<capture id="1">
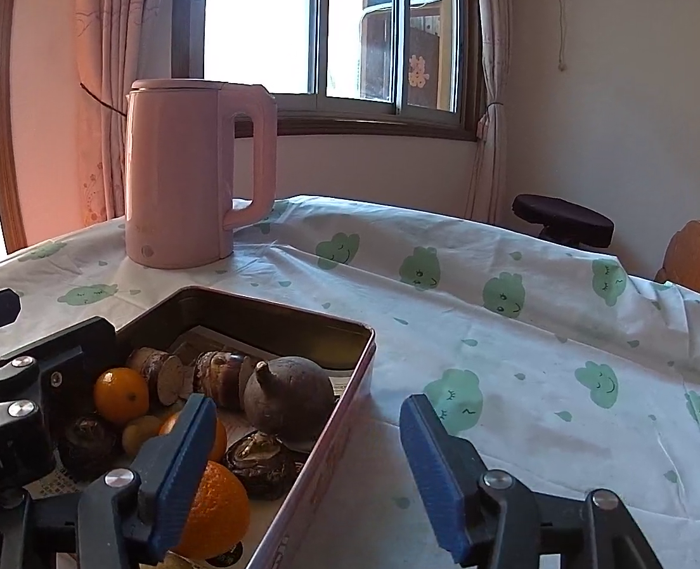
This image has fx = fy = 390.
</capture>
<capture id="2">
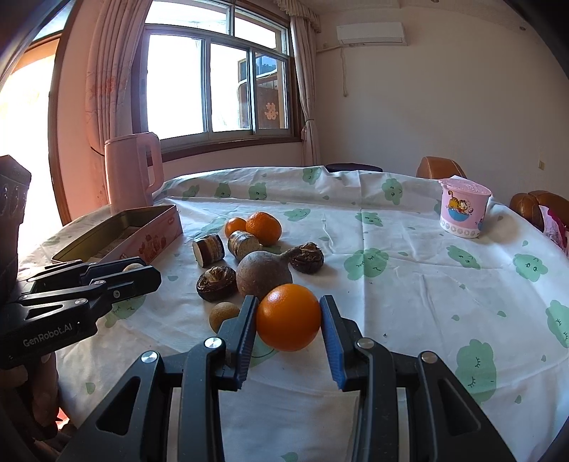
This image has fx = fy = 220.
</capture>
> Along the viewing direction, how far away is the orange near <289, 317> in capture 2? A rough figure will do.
I'd say 4 inches.
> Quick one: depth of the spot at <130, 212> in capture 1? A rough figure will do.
The camera is 16 inches from the spot at <130, 212> in capture 1.
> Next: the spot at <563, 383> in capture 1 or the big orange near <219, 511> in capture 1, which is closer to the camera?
The big orange near <219, 511> in capture 1, I think.
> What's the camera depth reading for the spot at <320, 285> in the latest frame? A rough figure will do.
Depth: 8 inches.
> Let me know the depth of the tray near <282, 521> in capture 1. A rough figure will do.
5 inches, roughly.
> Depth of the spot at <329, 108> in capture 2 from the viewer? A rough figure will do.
Roughly 87 inches.
